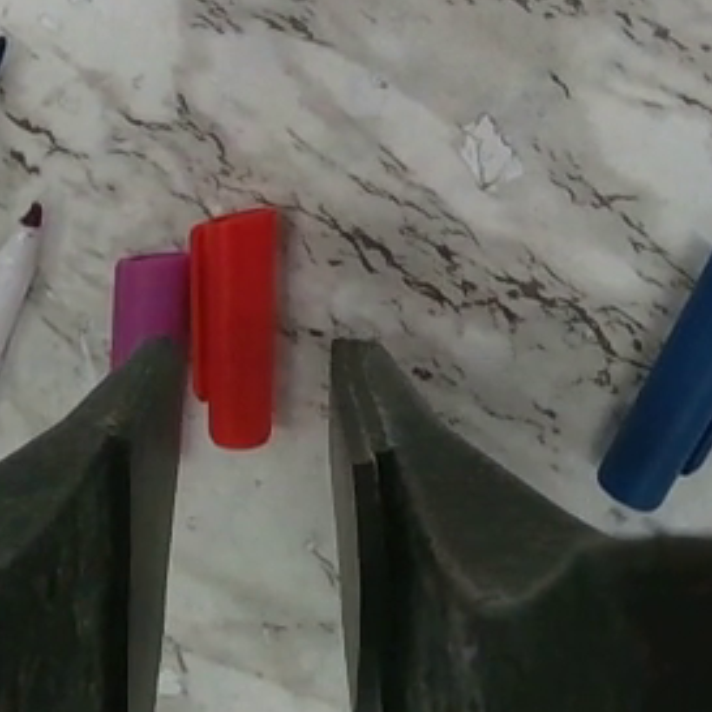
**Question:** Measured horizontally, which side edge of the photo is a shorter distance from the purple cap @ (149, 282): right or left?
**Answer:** Left

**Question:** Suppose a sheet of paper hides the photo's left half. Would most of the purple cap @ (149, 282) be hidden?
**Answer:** Yes

